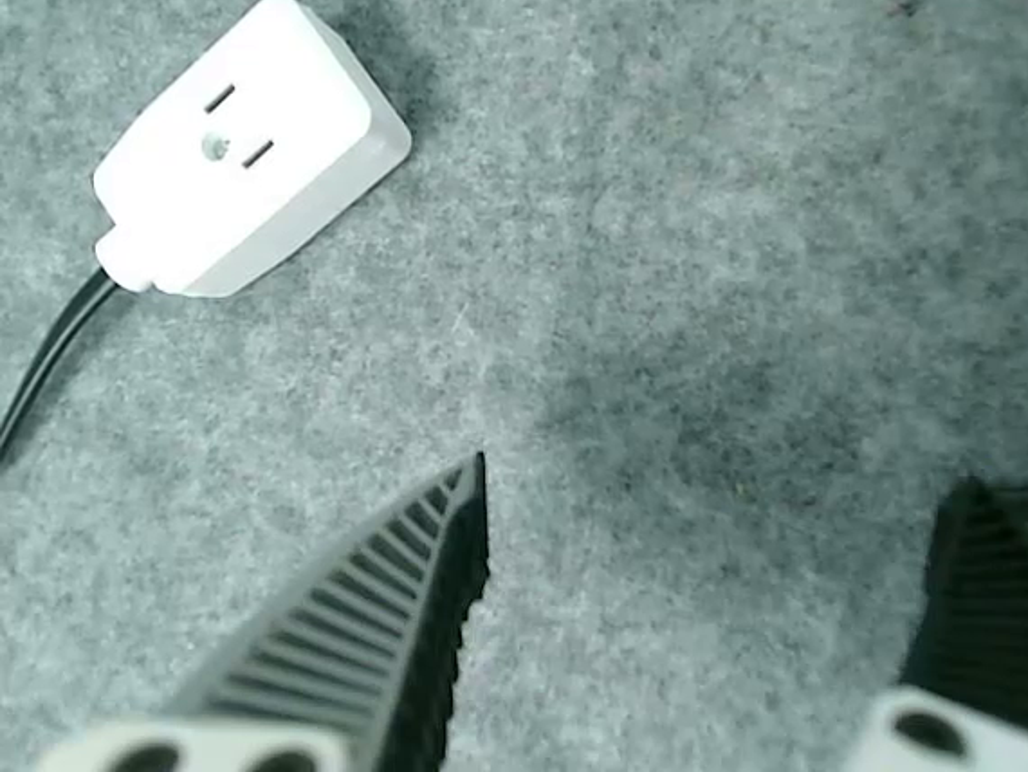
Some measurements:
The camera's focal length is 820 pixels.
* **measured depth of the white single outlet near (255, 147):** 10.9 cm
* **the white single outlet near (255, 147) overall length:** 4.8 cm
